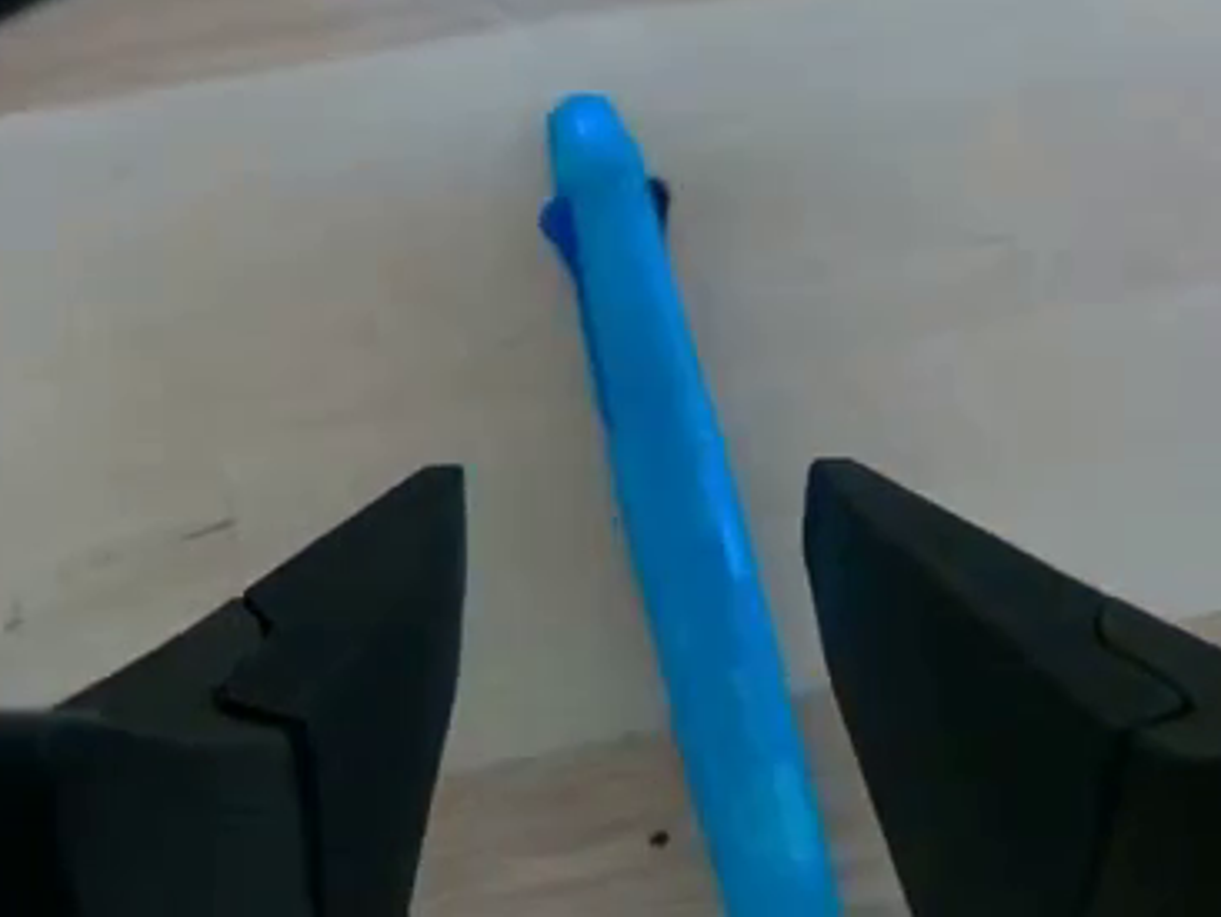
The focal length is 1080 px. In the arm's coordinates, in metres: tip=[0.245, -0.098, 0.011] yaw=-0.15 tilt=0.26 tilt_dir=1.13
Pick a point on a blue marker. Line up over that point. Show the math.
Blue marker: at (662, 501)
Going straight down, the gripper lands at: (624, 482)
Offset right in the image ~ 0.003 m
Offset up in the image ~ -0.003 m
Image right, in the arm's axes = (cos(yaw), sin(yaw)) = (cos(-0.15), sin(-0.15)) = (0.989, -0.149)
Image up, in the arm's axes = (-sin(yaw), cos(yaw)) = (0.149, 0.989)
Move = offset right * image right + offset up * image up = 0.003 * (0.989, -0.149) + (-0.003) * (0.149, 0.989) = (0.003, -0.003) m
Target = tip + move = (0.245, -0.098) + (0.003, -0.003) = (0.248, -0.101) m
Length of the move = sqrt(0.003**2 + (-0.003)**2) = 0.004 m
Lined up before moving (within 0.02 m)? 0.004 < 0.02, so yes
